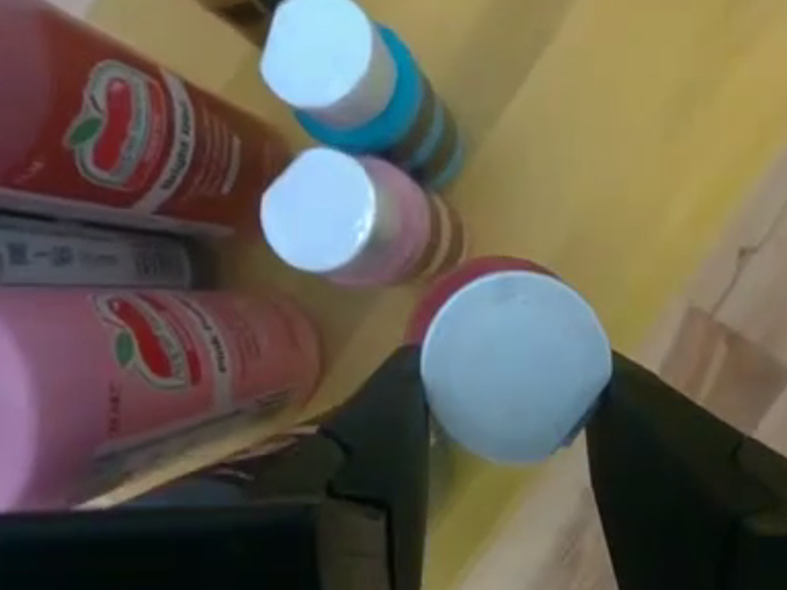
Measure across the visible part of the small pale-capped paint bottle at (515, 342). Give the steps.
Real span ≈ 2.7 cm
Edges: (453, 442), (556, 277)
Span in pixels = √((556 - 453)² + (442 - 277)²) = 195 px
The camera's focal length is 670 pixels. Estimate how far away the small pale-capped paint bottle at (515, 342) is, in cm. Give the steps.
Depth = focal length · real span / span in pixels = 670 · 2.7 / 195 = 9.3 cm
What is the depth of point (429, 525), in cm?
6.7
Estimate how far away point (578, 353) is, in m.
0.093
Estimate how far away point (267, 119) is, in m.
0.253
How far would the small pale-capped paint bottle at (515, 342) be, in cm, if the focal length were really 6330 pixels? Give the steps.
Depth = focal length · real span / span in pixels = 6330 · 2.7 / 195 = 87.6 cm
